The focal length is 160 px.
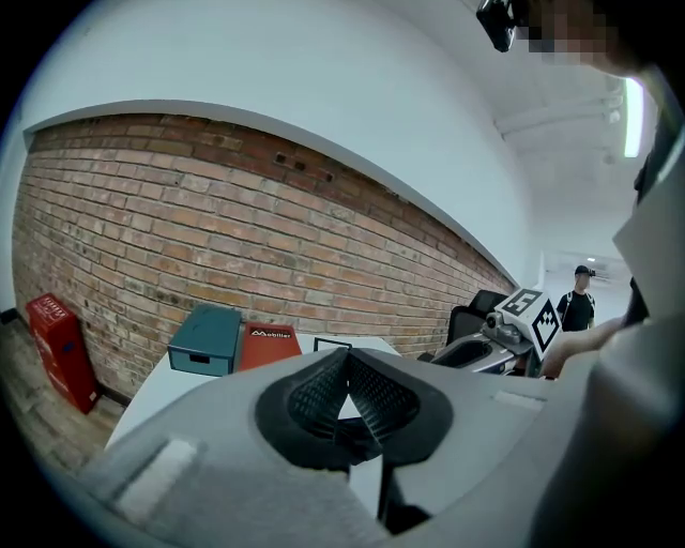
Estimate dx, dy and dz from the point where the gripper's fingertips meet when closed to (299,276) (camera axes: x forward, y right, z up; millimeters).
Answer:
(483, -177, 35)

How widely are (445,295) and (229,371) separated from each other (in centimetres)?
118.1

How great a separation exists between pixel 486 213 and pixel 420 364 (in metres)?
1.27

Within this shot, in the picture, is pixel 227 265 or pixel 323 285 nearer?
pixel 227 265

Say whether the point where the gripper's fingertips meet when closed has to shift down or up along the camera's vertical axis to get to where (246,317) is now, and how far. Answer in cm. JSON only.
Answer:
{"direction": "down", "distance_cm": 11.6}

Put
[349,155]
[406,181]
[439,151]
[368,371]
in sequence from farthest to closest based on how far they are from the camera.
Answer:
[439,151]
[406,181]
[349,155]
[368,371]

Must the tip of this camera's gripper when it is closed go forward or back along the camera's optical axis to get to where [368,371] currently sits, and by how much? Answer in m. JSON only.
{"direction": "back", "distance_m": 0.033}

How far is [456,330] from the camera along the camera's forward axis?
0.87 meters

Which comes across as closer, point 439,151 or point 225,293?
point 225,293

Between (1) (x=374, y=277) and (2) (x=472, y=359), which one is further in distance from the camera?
(1) (x=374, y=277)

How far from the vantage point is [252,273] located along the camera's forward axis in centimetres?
52.4

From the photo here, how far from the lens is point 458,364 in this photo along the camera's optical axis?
0.21m

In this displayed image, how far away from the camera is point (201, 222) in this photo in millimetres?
429

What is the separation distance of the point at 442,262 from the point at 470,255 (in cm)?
38.6

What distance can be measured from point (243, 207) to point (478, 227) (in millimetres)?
1227

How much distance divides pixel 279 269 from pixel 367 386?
54.7 centimetres

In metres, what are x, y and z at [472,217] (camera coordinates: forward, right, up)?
(0.767, 0.745, 0.315)

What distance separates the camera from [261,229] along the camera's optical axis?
0.52 metres

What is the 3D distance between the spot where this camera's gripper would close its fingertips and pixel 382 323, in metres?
0.74

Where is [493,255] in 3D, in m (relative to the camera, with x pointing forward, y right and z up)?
(0.964, 1.138, 0.127)

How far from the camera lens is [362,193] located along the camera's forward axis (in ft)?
2.09

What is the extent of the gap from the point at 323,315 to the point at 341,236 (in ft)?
1.10

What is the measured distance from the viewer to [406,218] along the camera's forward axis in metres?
0.75

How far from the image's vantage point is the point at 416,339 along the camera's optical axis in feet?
3.07

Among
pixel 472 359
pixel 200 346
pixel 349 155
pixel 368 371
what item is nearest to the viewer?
pixel 368 371

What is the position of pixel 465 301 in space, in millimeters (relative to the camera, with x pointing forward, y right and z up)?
(1122, 981, -239)

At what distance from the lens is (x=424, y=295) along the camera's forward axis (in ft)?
2.92
